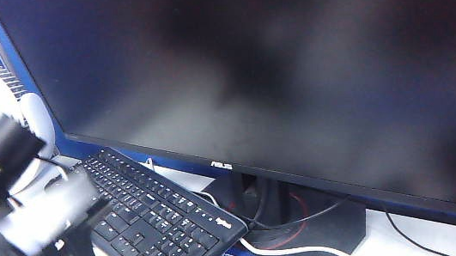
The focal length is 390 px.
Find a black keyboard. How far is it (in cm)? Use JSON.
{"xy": [163, 234], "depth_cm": 53.4}
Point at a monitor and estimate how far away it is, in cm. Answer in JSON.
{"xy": [360, 88], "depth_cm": 29.3}
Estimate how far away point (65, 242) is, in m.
0.34
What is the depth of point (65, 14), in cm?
41.7
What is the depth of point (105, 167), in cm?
73.4
